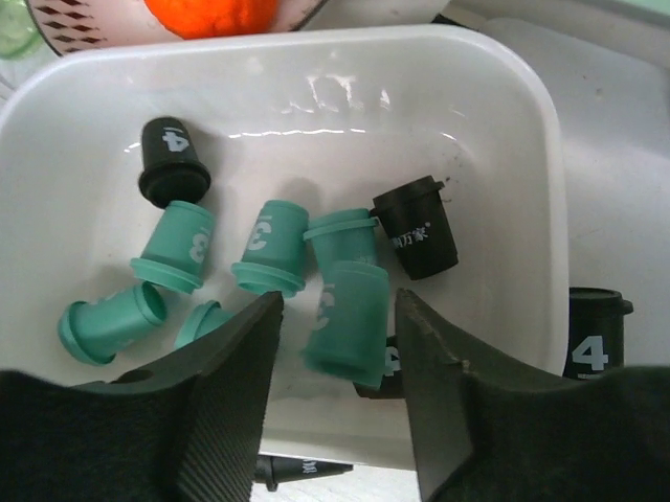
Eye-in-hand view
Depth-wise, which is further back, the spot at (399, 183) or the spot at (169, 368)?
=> The farther one is the spot at (399, 183).
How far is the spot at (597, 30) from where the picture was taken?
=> Depth: 18 cm.
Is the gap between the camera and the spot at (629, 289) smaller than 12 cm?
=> no
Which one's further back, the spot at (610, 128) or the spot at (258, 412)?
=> The spot at (610, 128) is further away.
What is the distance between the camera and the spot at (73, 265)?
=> That's 23 cm.
